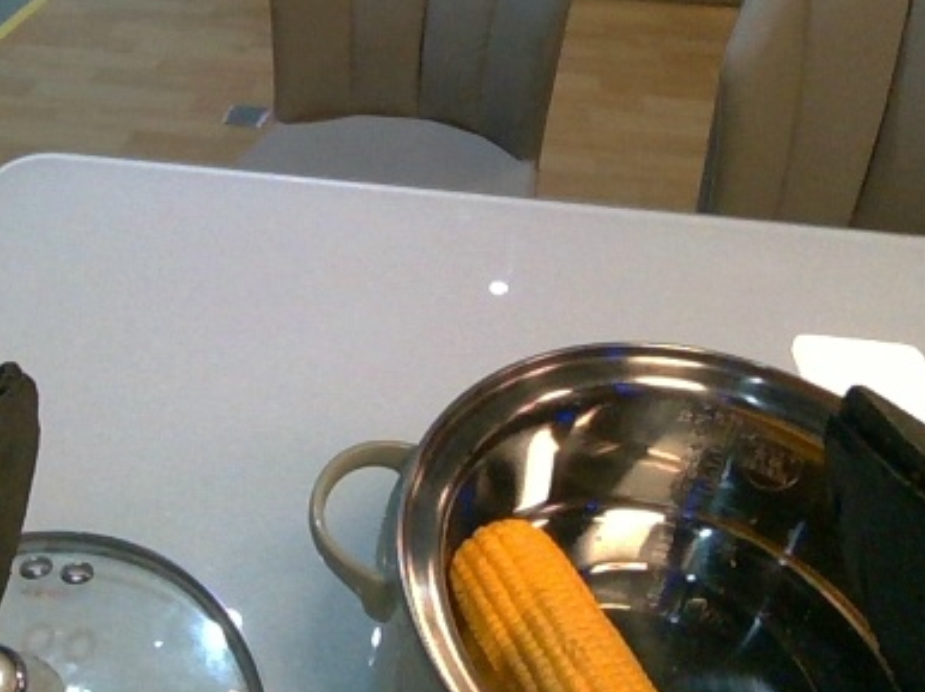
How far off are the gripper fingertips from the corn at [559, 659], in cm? I'd put it at 29.1 centimeters.
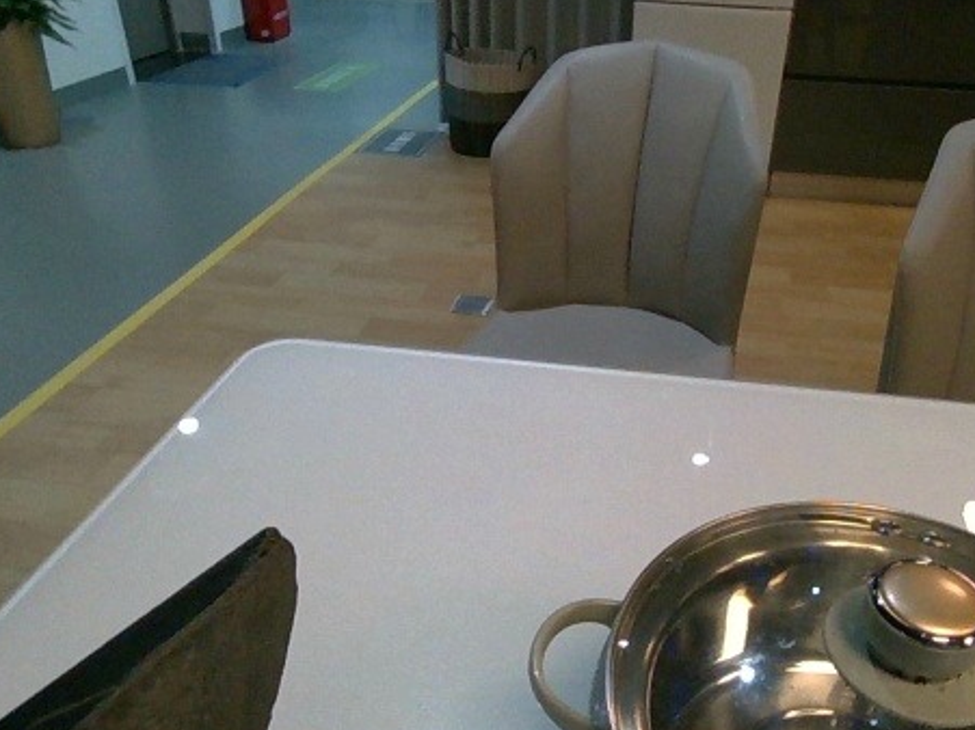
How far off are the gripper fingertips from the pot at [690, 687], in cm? I'd put it at 34.0 centimeters.
